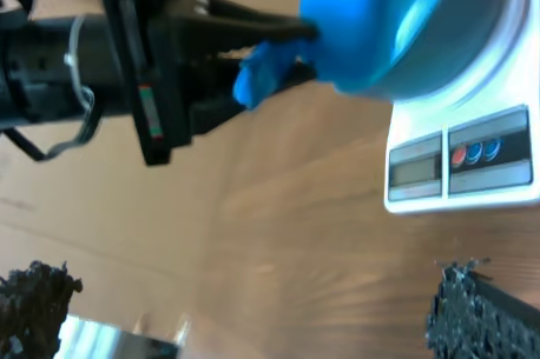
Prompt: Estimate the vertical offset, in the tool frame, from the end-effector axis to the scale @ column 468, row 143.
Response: The gripper should go 4.5 centimetres down.

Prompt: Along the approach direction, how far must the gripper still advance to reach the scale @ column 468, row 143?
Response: 18.8 centimetres in the pointing direction.

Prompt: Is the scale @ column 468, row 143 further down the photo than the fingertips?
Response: No.

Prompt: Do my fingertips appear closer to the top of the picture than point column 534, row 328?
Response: Yes.

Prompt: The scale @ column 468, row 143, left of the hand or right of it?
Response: The answer is right.

